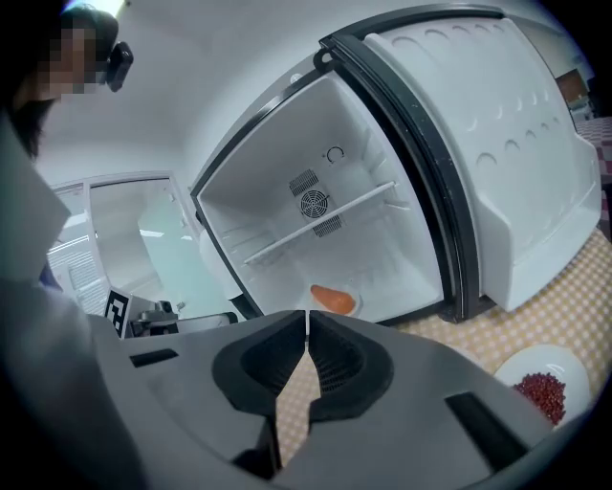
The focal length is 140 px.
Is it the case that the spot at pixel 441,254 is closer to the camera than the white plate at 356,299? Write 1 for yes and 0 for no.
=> 1
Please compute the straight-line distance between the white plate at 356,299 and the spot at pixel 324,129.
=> I get 39.7 cm.
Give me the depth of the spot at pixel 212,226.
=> It's 30.8 cm away.
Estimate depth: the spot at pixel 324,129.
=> The spot at pixel 324,129 sits about 28.9 cm away.
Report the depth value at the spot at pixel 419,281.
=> It's 25.2 cm away.
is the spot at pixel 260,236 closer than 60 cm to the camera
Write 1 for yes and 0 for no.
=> 1
